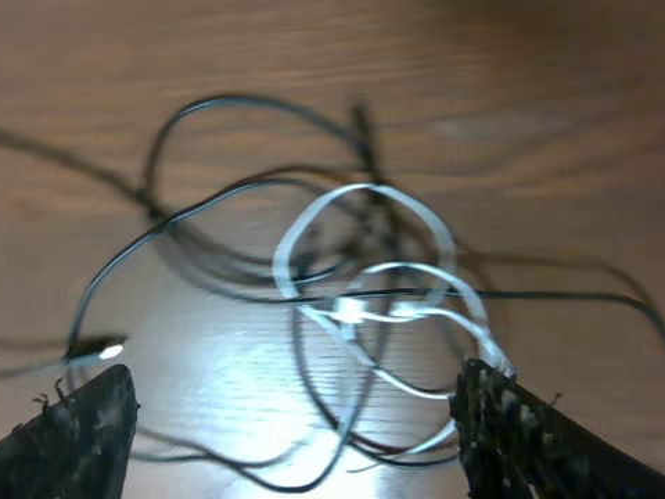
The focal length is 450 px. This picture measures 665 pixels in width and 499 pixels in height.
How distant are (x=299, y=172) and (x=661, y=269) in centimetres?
23.9

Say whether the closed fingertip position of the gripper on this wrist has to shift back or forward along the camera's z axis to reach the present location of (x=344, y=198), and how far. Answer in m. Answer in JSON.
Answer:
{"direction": "forward", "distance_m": 0.212}

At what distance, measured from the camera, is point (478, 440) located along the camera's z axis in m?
0.095

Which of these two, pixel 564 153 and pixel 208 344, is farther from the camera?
pixel 208 344

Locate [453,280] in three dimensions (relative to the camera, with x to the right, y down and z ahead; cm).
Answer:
(8.0, 2.1, 31.1)

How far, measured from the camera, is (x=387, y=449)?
331mm

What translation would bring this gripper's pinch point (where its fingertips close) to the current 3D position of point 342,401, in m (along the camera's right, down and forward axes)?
(0.017, 0.075, 0.233)

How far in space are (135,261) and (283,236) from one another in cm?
11.3

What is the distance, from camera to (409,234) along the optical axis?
0.308 metres

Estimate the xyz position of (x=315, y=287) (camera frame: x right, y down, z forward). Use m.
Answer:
(-0.013, 0.027, 0.316)

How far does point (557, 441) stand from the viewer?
0.228 ft

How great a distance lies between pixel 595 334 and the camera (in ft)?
1.026

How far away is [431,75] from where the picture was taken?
29.3cm

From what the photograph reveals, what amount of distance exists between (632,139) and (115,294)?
362mm

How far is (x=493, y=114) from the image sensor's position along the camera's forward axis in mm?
295

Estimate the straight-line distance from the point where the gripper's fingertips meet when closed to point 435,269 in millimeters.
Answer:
231

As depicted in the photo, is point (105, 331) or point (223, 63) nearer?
point (223, 63)

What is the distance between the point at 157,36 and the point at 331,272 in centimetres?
20.2

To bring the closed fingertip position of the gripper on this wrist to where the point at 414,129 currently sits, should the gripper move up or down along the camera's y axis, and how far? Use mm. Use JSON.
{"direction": "up", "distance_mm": 112}

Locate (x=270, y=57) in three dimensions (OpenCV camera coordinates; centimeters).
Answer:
(-4.1, -12.8, 29.5)

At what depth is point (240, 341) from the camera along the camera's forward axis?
1.063ft

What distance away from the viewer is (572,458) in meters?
0.066

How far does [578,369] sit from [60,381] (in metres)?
0.380

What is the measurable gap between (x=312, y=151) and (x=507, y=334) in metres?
0.180
